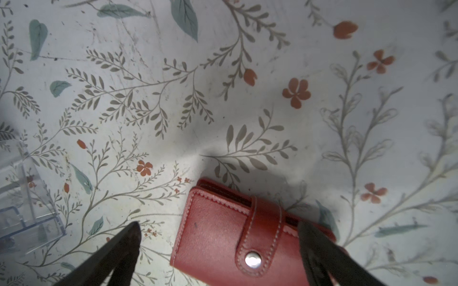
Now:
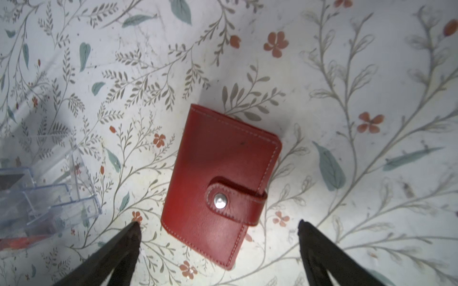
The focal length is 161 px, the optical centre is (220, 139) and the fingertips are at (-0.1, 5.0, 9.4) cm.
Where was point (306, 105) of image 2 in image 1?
[317, 165]
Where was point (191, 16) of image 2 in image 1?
[198, 29]
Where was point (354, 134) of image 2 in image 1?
[357, 201]
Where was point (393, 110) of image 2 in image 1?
[397, 186]
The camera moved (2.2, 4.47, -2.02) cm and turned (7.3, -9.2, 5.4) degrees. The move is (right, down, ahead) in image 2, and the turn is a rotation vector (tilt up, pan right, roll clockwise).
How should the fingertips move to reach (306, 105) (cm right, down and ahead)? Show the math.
Same point in image 1: (317, 165)
Lens distortion: small
Without the rotation = (317, 165) rotated by (-7.3, 9.2, -5.4) degrees = (363, 179)
Shift in y = 179 - 105 = 74 px
Pixels from centre = 179 - 139 = 40 px
Depth = (focal length × move down - pixels from centre × move ahead) / shift = (161 × 4.47 - 40 × (-2.02)) / 74 = (719.67 - (-80.8)) / 74 = 800.47 / 74 = 10.8 cm
Right of the camera ≈ 5.8 cm
Down from the camera ≈ -2.1 cm
From the fingertips = (right, down, depth) - fingertips = (5.8, -2.1, 10.8) - (-0.1, 5.0, 9.4) = (5.9, -7.1, 1.4) cm
If I closed now, would that point be between the fingertips? no
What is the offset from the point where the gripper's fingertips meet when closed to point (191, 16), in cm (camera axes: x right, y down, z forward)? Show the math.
Same point in image 1: (198, 29)
Lens distortion: small
Without the rotation = (198, 29) rotated by (-7.3, 9.2, -5.4) degrees = (216, 59)
Shift in y = 59 - 16 = 43 px
Pixels from centre = 59 - 139 = -80 px
Depth = (focal length × move down - pixels from centre × move ahead) / shift = (161 × 4.47 - (-80) × (-2.02)) / 43 = (719.67 - 161.6) / 43 = 558.07 / 43 = 13.0 cm
Right of the camera ≈ -2.3 cm
Down from the camera ≈ -9.4 cm
From the fingertips = (right, down, depth) - fingertips = (-2.3, -9.4, 13.0) - (-0.1, 5.0, 9.4) = (-2.2, -14.4, 3.6) cm
If I closed now, would that point be between the fingertips? no
